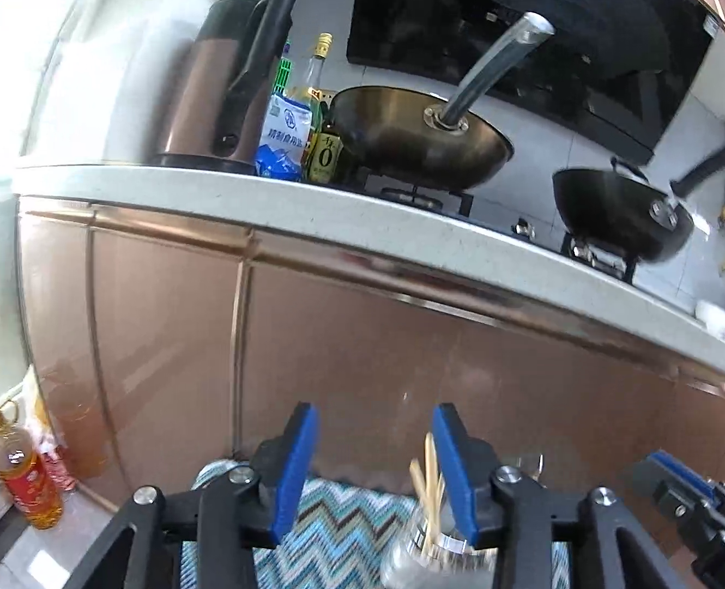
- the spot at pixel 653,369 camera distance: 29.3 centimetres
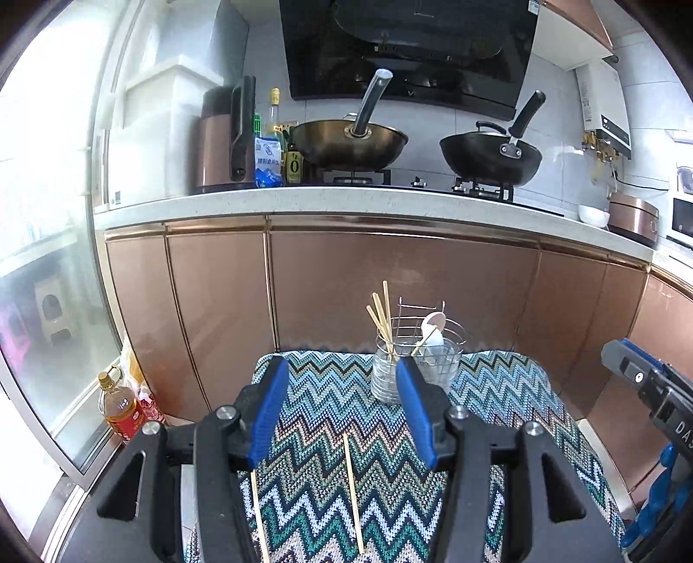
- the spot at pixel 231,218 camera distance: 47.3 centimetres
